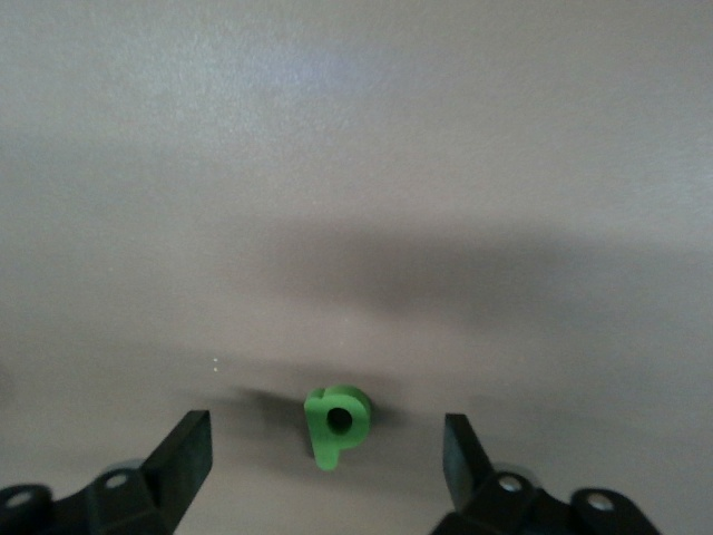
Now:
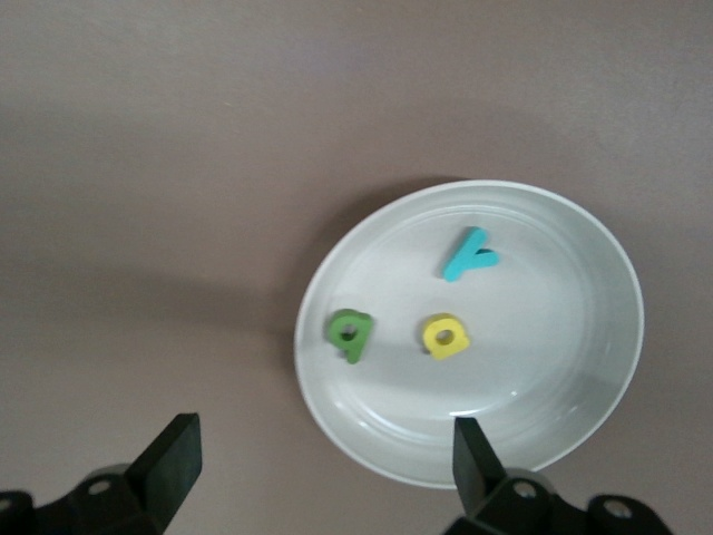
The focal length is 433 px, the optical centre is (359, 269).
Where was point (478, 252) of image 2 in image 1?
out of view
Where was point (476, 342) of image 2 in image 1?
out of view
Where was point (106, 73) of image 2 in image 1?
[695, 276]
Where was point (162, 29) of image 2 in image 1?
out of view
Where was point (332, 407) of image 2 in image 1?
out of view
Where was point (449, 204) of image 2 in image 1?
out of view
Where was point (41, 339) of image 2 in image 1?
out of view
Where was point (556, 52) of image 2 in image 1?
out of view
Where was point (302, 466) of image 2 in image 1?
out of view
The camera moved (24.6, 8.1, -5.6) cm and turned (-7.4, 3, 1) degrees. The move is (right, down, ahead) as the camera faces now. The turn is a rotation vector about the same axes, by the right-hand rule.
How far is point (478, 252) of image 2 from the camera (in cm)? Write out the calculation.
In image 1: out of view, so can't triangulate
Depth ~ 24.4 cm
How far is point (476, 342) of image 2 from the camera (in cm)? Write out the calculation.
In image 1: out of view, so can't triangulate
Depth ~ 26.6 cm
